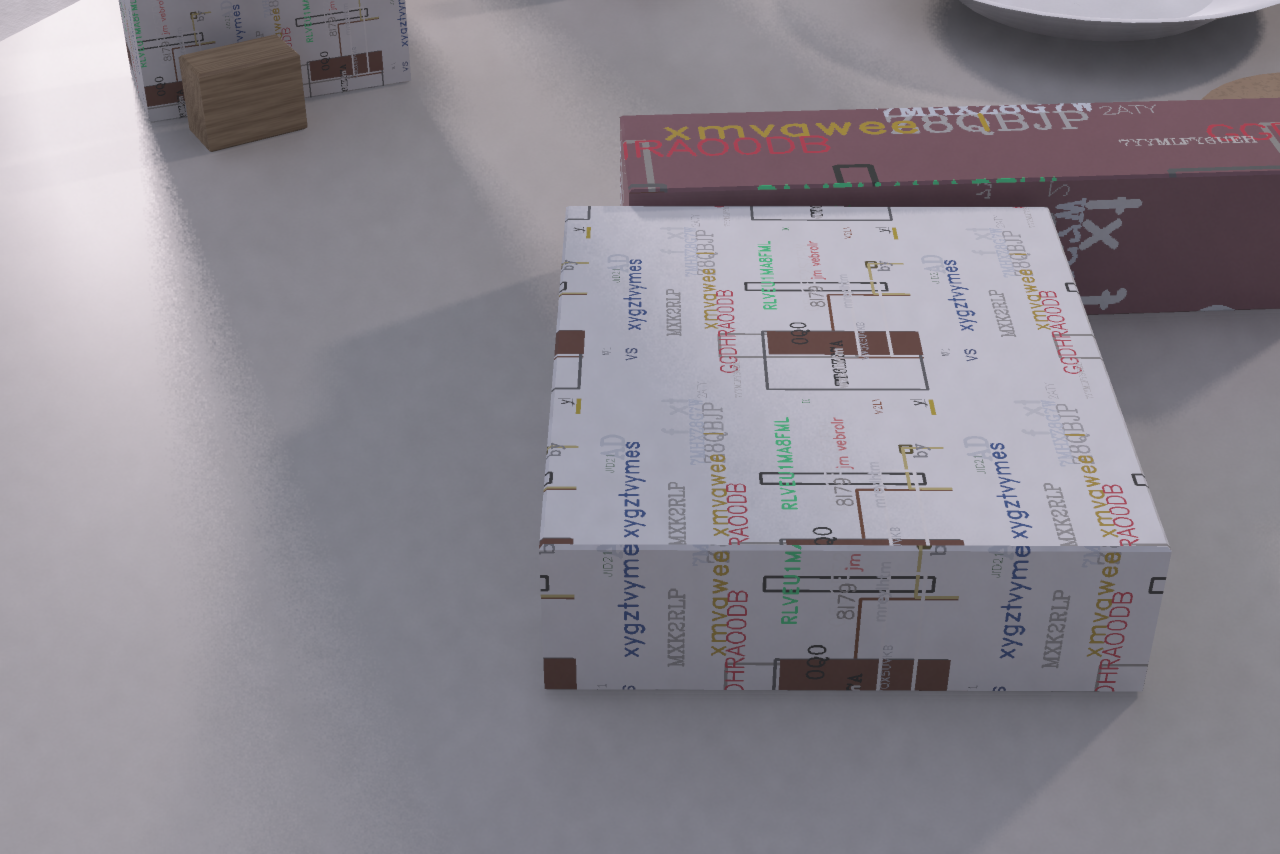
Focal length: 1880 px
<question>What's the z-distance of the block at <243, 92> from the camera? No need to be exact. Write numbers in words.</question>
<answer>Five hundred ninety-six millimetres</answer>
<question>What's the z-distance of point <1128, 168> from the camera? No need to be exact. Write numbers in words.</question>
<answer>Four hundred ninety-nine millimetres</answer>
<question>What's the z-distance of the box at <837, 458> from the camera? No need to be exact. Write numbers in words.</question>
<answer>Three hundred ninety-nine millimetres</answer>
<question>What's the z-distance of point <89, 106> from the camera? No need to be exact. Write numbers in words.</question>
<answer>Six hundred twenty-nine millimetres</answer>
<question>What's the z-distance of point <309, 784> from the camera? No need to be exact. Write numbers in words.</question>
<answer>Three hundred seventy-five millimetres</answer>
